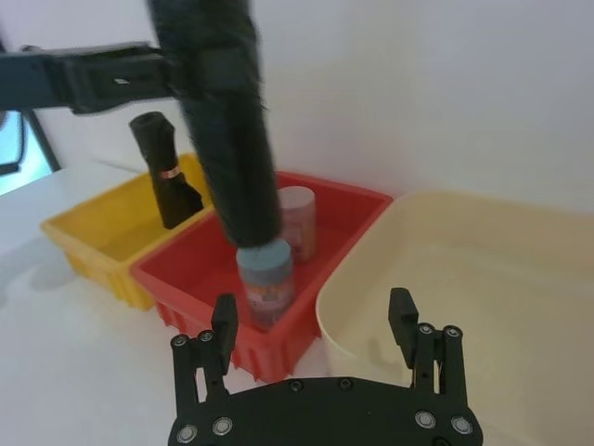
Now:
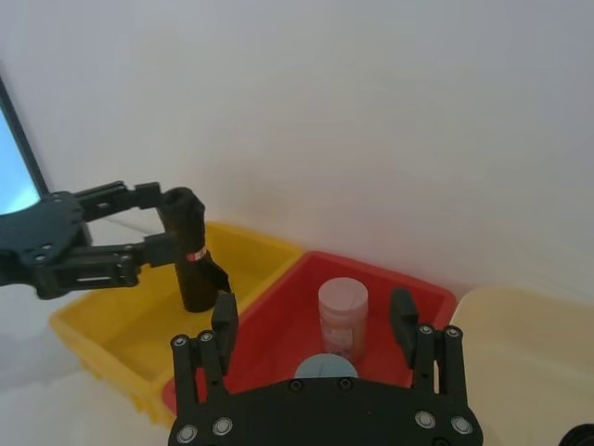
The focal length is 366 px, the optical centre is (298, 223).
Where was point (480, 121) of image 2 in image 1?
[405, 32]
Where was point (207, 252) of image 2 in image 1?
[180, 173]
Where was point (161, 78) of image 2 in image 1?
[137, 15]
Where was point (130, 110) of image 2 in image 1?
hidden
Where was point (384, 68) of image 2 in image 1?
out of view
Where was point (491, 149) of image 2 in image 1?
[416, 58]
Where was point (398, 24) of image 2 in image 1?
out of view
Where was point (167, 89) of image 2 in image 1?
[142, 26]
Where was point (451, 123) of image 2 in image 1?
[382, 36]
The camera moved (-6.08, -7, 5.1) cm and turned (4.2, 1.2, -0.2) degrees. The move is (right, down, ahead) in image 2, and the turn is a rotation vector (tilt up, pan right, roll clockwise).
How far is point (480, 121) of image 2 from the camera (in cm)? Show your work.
Same point in image 1: (405, 32)
Lens distortion: small
Corrected for the turn = (405, 32) rotated by (-4.2, -1.2, 0.2) degrees = (394, 66)
Parallax in x = 394 - 480 = -86 px
Pixels from centre = 394 - 298 = 96 px
Depth = (focal length × move right - pixels from centre × move ahead) / parallax = (366 × (-6.08) - 96 × 5.1) / (-86) = (-2225.28 - 489.6) / (-86) = -2714.88 / (-86) = 31.6 cm
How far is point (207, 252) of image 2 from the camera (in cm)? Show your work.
Same point in image 1: (180, 173)
Lens distortion: small
Corrected for the turn = (180, 173) rotated by (-4.2, -1.2, 0.2) degrees = (173, 199)
Parallax in y = 199 - 252 = -53 px
Pixels from centre = 199 - 223 = -24 px
Depth = (focal length × move down - pixels from centre × move ahead) / parallax = (366 × (-7) - (-24) × 5.1) / (-53) = (-2562 - (-122.4)) / (-53) = -2439.6 / (-53) = 46.0 cm
